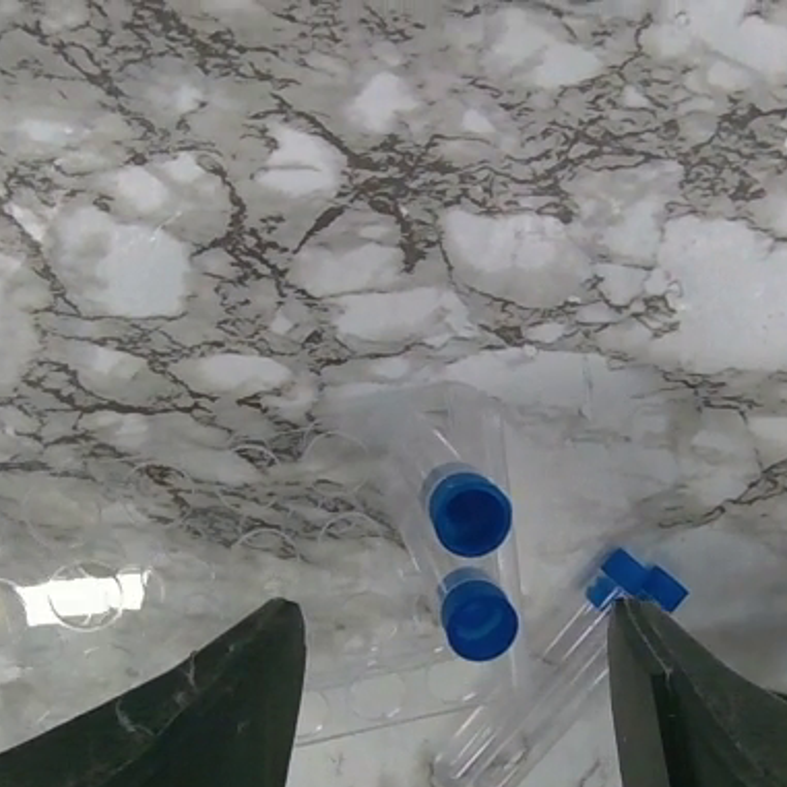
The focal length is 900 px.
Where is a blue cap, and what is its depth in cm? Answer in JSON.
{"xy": [467, 505], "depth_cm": 14.7}
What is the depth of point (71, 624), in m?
0.221
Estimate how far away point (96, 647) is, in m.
0.224
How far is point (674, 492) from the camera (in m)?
0.257
